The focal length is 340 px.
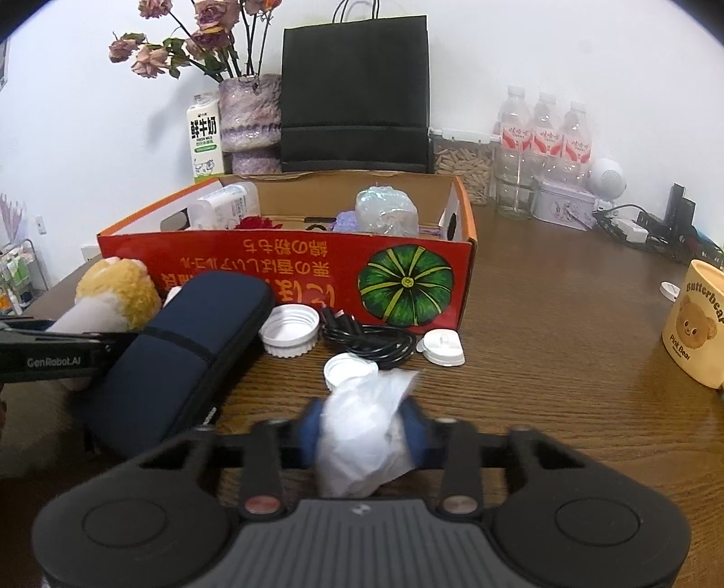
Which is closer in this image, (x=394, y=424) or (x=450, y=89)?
(x=394, y=424)

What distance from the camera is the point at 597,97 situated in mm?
408

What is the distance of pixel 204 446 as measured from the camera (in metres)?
0.08

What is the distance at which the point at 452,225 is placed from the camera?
0.995 feet

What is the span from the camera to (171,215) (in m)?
0.33

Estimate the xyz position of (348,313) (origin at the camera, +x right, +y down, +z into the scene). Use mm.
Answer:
(-10, -9, 227)

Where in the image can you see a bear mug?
(694, 323)

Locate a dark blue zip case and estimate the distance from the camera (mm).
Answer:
[181, 357], 158 mm

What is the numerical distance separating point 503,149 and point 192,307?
51.4 centimetres

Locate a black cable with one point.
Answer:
[366, 339]

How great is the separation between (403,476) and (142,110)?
100.6 centimetres

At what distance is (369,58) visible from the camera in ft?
1.34

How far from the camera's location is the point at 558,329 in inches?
9.23

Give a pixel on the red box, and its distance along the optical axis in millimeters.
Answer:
(289, 267), 214 millimeters

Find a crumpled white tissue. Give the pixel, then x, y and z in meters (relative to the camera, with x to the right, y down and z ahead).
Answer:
[362,429], at (0.000, 0.035, 0.110)

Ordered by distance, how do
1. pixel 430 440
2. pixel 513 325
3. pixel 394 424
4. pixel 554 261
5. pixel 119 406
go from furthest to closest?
pixel 554 261 → pixel 513 325 → pixel 119 406 → pixel 394 424 → pixel 430 440

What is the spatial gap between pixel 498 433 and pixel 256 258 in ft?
0.60

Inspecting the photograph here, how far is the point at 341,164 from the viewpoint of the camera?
52.3 centimetres

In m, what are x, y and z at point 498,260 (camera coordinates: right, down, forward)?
(0.144, -0.070, 0.333)

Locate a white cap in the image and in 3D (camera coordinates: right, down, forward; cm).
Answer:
(441,348), at (4.8, 1.3, 20.2)

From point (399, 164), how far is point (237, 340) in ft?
1.44

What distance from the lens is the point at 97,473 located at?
130 millimetres

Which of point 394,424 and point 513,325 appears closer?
point 394,424
